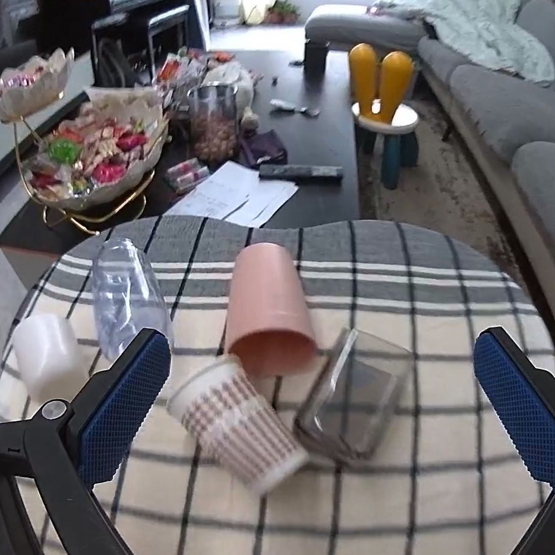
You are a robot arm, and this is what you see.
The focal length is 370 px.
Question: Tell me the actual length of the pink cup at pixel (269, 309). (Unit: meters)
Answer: ~0.121 meters

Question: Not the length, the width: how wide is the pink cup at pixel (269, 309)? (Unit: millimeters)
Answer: ~67 millimeters

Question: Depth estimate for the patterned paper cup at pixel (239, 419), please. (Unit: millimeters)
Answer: ~216 millimeters

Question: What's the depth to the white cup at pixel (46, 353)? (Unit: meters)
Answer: ~0.226 meters

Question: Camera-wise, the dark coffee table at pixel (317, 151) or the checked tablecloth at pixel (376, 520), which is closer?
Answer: the checked tablecloth

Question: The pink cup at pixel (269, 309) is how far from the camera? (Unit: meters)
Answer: ~0.271 meters

